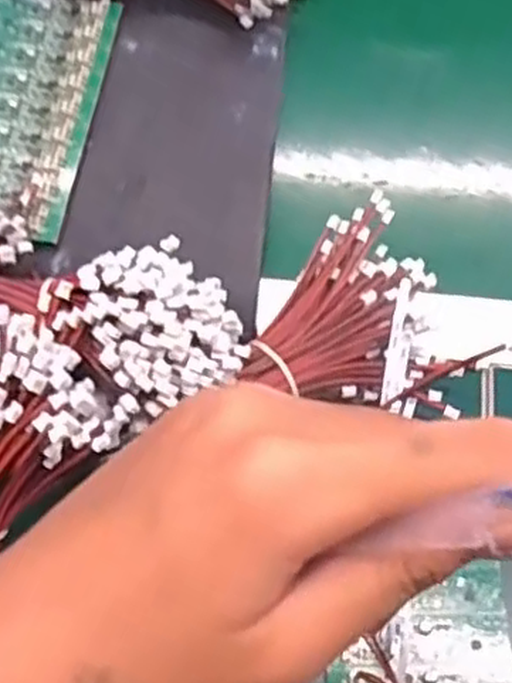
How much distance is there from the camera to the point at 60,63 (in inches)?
20.22

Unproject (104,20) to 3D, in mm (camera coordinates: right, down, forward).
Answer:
(-97, -203, 539)

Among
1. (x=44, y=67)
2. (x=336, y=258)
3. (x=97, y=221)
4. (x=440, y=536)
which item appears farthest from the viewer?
(x=44, y=67)

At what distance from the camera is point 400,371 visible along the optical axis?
0.36 meters

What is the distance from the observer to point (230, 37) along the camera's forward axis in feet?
1.79

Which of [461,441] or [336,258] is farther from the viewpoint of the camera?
[336,258]

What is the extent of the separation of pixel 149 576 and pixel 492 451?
0.07 metres

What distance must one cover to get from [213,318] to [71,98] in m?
0.21

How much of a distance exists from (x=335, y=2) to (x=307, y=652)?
2.936 feet

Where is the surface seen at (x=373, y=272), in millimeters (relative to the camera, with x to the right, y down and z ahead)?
(58, -33, 404)

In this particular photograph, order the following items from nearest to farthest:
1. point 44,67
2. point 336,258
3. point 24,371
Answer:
1. point 24,371
2. point 336,258
3. point 44,67

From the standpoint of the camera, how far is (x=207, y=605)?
13.9 cm

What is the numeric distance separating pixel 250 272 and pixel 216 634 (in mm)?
310

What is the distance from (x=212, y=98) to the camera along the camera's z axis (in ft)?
1.69

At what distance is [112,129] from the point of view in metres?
0.49

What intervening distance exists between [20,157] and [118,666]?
0.38 metres

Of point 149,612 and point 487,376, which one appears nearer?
point 149,612

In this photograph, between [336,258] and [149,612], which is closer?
[149,612]

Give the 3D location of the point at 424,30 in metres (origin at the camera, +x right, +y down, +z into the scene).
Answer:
(0.192, -0.350, 0.954)

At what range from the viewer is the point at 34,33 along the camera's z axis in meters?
0.53

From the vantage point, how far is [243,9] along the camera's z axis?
21.04 inches

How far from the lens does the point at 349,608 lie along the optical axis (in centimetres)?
14.5
